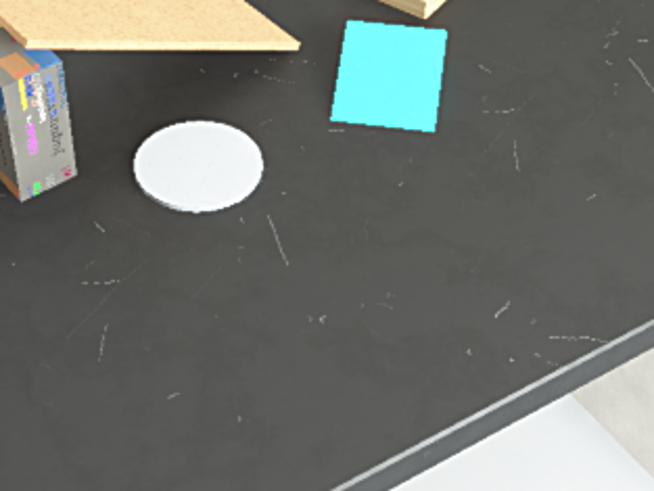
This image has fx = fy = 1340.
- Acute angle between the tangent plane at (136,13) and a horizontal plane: 25 deg
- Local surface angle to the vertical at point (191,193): 90 deg
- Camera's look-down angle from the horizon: 45 deg
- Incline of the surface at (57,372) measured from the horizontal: 0 deg
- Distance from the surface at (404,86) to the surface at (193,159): 0.162 m
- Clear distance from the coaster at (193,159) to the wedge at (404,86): 0.061 m
